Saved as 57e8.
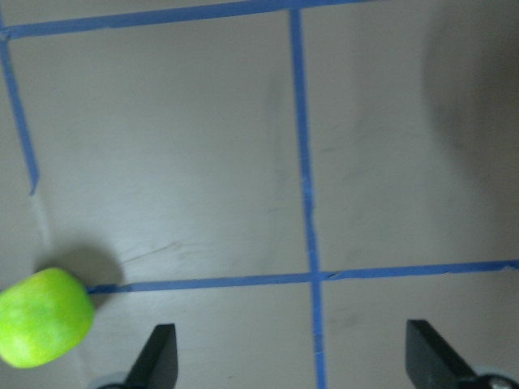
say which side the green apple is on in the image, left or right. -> Left.
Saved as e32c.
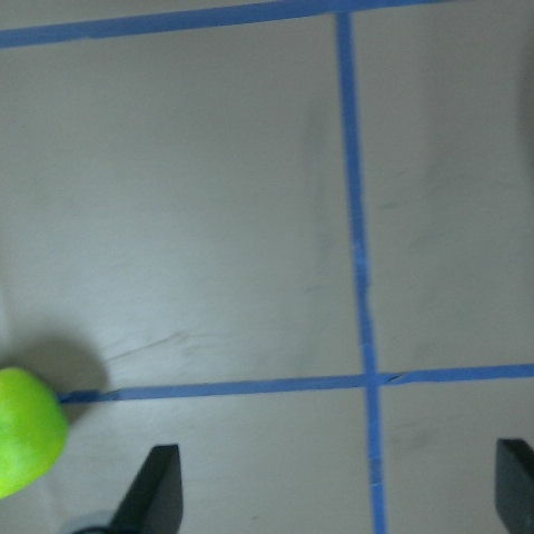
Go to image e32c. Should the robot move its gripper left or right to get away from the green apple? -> Right.
